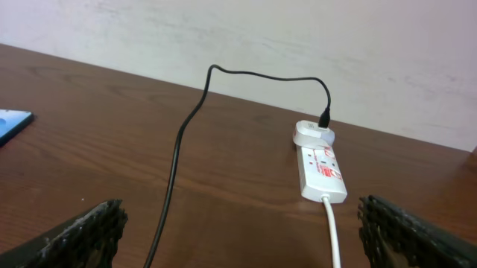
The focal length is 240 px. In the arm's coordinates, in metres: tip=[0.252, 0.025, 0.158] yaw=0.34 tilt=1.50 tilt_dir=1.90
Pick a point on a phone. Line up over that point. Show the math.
Phone: pixel (16, 119)
Going straight down, the gripper lands: below the image
Gap right in the image ≈ -0.321 m
Gap up in the image ≈ 0.264 m
Image right, in the arm's axes = (cos(yaw), sin(yaw)) = (cos(0.34), sin(0.34)) = (0.943, 0.333)
Image up, in the arm's axes = (-sin(yaw), cos(yaw)) = (-0.333, 0.943)
Move = gap right × image right + gap up × image up = -0.321 × (0.943, 0.333) + 0.264 × (-0.333, 0.943) = (-0.391, 0.142) m
Target = tip + move = (0.252, 0.025) + (-0.391, 0.142) = (-0.139, 0.167) m
Length of the move = √((-0.391)² + 0.142²) = 0.416 m
Lined up before the move (within 0.02 m)? 0.416 ≥ 0.02, so no
